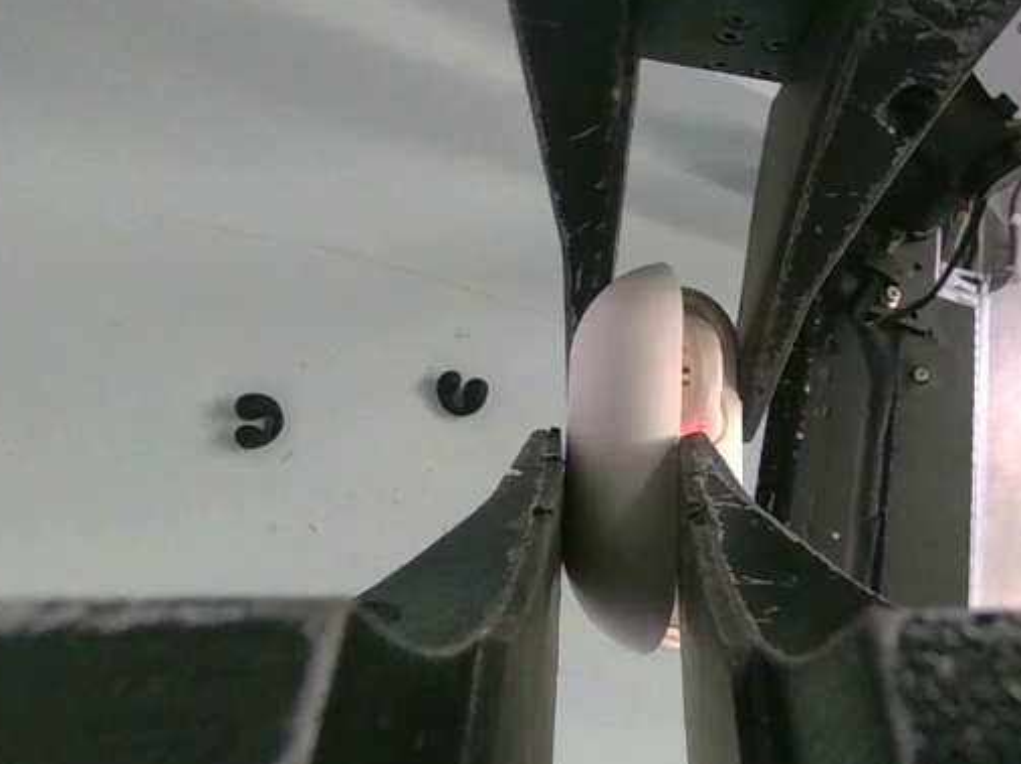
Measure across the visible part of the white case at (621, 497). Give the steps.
Actual size ~ 6.0 cm
Endpoints: (617, 639), (628, 272)
Size in the image = sqrt((628 - 617)**2 + (639 - 272)**2) = 367 px
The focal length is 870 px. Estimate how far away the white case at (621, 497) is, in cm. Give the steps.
Distance = focal length * actual size / size in the image = 870 * 6.0 / 367 = 14.2 cm
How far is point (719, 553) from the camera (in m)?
0.095
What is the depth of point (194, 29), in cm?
51.4
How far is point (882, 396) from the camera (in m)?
0.544
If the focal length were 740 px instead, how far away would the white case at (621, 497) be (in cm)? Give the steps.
Distance = focal length * actual size / size in the image = 740 * 6.0 / 367 = 12.1 cm
